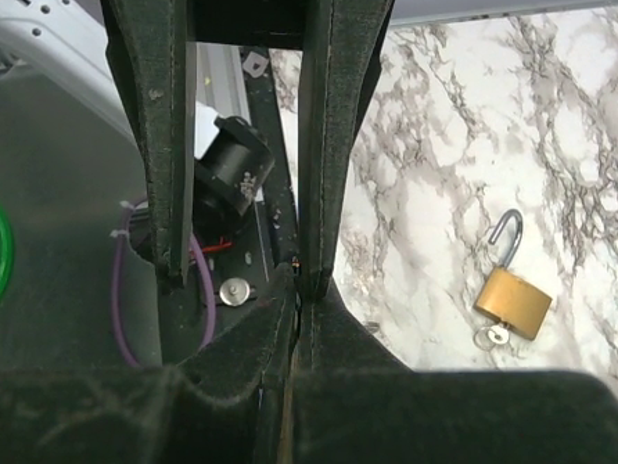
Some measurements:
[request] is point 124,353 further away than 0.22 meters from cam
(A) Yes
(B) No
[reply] A
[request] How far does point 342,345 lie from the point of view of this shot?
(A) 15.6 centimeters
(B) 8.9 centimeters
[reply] B
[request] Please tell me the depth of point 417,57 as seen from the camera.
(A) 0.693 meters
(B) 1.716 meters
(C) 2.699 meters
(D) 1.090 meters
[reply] A
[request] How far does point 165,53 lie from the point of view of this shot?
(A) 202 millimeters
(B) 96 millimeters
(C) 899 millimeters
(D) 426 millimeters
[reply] B
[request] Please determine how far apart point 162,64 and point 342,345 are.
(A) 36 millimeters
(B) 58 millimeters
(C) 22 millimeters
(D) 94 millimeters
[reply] B
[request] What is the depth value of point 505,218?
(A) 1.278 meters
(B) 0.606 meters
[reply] B
